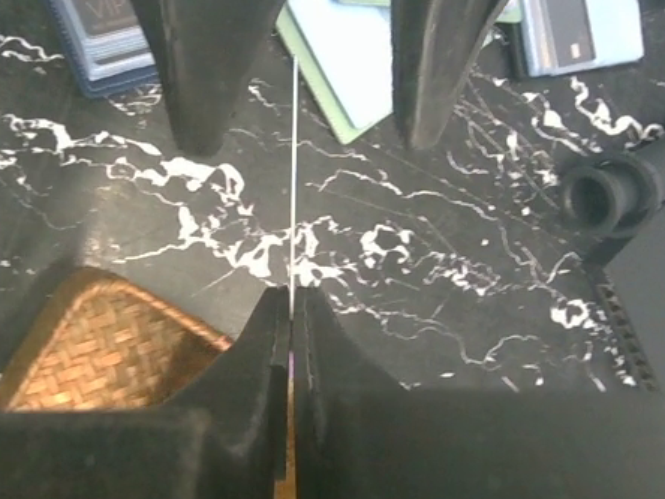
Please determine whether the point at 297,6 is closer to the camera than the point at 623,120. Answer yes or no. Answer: yes
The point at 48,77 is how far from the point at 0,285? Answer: 11.4 cm
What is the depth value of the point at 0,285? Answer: 33.2 cm
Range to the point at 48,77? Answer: 33.9 cm
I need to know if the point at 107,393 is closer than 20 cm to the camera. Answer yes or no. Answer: no
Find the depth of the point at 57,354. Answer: 34.5 cm
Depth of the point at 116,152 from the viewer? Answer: 35.8 cm
